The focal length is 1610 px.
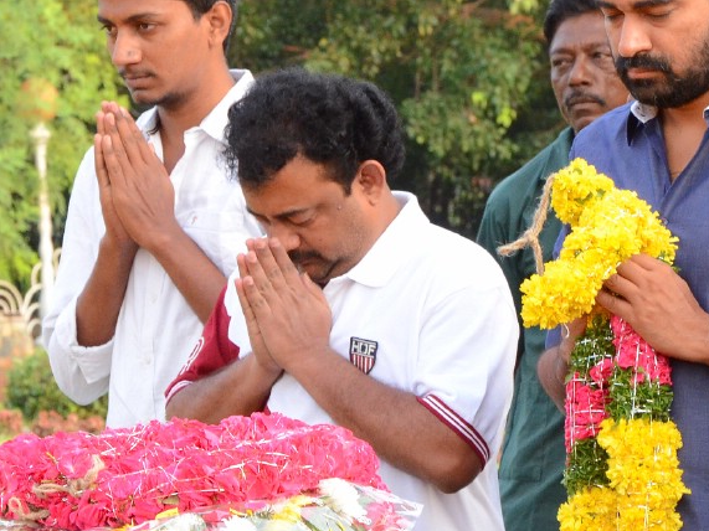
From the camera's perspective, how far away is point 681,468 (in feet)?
9.27

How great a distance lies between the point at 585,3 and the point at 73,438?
87.0 inches

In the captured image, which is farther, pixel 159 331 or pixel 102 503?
pixel 159 331

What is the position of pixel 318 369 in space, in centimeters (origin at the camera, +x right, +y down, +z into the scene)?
(-7, 21, 322)

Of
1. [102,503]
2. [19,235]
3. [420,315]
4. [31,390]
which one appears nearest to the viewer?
[102,503]

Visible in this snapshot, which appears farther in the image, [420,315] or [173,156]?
[173,156]

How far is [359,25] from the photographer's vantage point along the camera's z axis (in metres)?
17.1

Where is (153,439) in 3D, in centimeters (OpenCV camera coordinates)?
(-34, 30, 273)

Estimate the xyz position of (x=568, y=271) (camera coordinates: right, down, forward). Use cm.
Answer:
(36, 1, 276)

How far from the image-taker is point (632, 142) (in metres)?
3.13

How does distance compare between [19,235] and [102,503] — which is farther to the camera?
[19,235]

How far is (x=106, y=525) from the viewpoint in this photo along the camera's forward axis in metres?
2.55

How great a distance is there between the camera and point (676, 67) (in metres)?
2.88

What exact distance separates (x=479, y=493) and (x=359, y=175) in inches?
27.9

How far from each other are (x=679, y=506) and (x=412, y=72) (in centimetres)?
1588

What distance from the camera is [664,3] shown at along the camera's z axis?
286cm

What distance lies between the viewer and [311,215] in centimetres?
334

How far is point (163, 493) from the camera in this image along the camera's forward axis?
2.58 metres

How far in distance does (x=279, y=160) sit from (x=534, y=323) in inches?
28.4

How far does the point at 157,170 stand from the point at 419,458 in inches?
42.6

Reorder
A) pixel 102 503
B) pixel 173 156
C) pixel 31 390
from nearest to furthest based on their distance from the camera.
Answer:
pixel 102 503, pixel 173 156, pixel 31 390

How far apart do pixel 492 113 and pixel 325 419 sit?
1432 centimetres

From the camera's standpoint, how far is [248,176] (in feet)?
10.9
